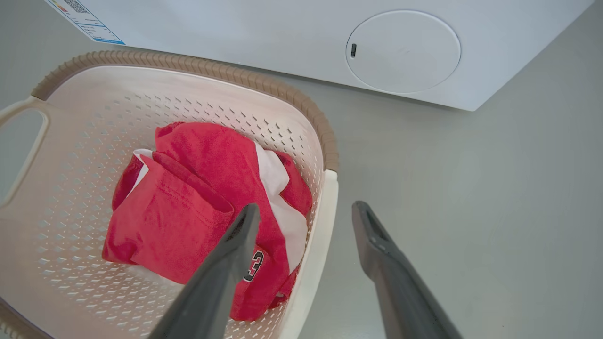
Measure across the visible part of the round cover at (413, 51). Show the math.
True span ≈ 10.6 cm
Opposite edges: (346, 51), (460, 51)
Span in the image = 460 - 346 = 114 px
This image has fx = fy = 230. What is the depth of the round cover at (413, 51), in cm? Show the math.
Distance = focal length * true span / span in the image = 230 * 10.6 / 114 = 21.4 cm
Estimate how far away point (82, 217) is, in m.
0.25
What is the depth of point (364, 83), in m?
0.29
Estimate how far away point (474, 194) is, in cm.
27.6
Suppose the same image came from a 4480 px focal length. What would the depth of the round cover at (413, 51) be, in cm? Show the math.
Distance = focal length * true span / span in the image = 4480 * 10.6 / 114 = 416.6 cm
